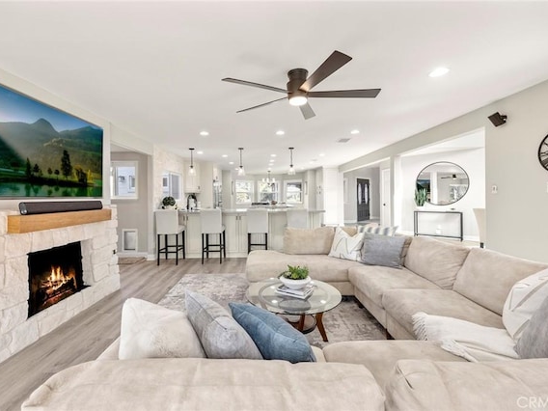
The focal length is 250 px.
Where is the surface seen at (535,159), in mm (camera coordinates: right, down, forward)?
(3011, -527, 3014)

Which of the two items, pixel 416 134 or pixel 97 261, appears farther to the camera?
pixel 416 134

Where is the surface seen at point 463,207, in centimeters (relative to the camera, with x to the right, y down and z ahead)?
(495, 6, 678)

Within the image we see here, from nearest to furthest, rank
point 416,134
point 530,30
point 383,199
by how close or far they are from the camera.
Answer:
point 530,30
point 416,134
point 383,199

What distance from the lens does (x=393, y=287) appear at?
241cm

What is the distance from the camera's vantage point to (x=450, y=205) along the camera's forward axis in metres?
6.92

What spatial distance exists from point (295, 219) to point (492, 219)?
3.13 m

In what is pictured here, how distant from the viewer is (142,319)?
99 cm

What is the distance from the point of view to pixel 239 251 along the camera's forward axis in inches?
226

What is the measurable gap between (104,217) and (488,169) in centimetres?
530

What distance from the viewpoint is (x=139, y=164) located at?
215 inches

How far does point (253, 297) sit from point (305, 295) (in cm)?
47

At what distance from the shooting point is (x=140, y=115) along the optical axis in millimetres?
3542

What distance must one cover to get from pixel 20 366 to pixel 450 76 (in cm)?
469

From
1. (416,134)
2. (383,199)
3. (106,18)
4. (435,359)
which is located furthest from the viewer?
(383,199)

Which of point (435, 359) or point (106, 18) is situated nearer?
point (435, 359)

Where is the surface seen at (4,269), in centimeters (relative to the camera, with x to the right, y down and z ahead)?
(-228, 54, 207)

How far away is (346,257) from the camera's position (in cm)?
339

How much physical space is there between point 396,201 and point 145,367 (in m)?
6.57

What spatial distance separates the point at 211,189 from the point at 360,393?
804 cm

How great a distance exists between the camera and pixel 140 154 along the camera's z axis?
550 centimetres

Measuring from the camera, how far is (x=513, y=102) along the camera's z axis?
10.6ft
